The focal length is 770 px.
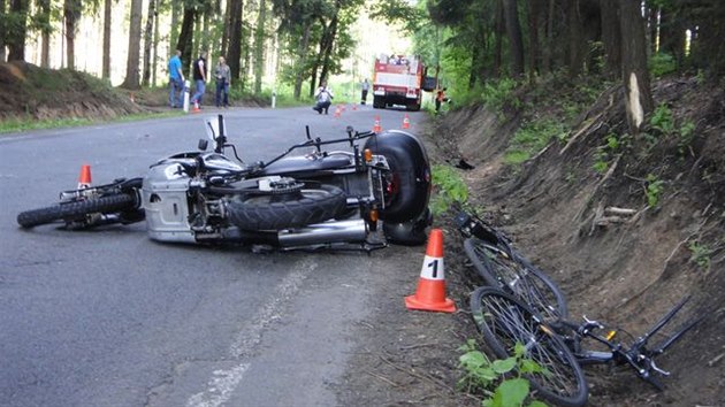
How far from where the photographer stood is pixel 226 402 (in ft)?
13.4

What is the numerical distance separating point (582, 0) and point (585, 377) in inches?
604

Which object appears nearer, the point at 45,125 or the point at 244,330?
the point at 244,330

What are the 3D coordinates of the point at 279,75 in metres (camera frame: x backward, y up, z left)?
(-68.56, 11.39, 7.40)

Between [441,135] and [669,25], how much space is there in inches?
537

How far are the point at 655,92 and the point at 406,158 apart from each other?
206 inches

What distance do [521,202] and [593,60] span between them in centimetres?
816

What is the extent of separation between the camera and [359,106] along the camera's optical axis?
172 ft

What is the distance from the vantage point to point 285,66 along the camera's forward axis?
6406 centimetres

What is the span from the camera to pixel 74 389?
4148mm

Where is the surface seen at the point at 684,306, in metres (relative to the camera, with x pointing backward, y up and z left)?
(-6.04, -0.81, -2.51)

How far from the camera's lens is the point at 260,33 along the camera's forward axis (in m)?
53.5

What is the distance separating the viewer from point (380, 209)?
25.2ft

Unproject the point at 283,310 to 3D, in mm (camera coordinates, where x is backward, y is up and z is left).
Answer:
(-5703, -794, 582)

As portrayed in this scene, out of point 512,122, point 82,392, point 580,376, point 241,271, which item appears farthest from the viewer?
point 512,122

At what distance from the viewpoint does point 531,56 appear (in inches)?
834

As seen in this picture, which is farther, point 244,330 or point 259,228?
point 259,228

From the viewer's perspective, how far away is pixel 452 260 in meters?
8.07

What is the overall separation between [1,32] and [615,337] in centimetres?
2075

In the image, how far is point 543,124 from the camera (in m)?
16.1

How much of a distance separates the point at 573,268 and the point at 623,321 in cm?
166

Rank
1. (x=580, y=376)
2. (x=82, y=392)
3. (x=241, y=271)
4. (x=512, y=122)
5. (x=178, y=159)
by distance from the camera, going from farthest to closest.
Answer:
(x=512, y=122)
(x=178, y=159)
(x=241, y=271)
(x=580, y=376)
(x=82, y=392)

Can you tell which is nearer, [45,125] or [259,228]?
[259,228]
